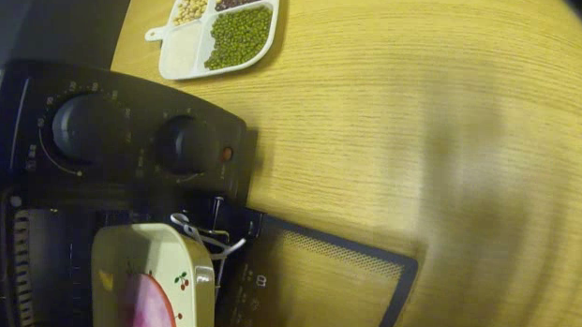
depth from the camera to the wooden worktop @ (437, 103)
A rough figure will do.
18 centimeters

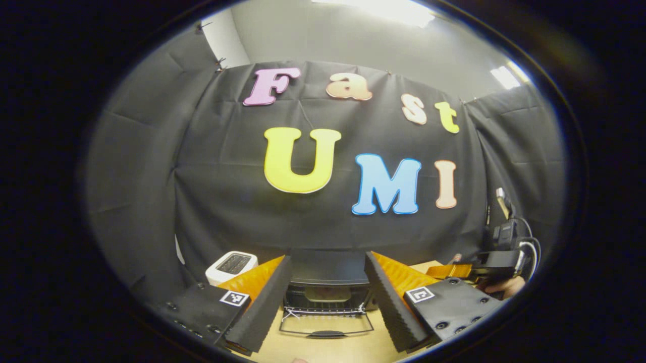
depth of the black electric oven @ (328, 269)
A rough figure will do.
44 centimeters

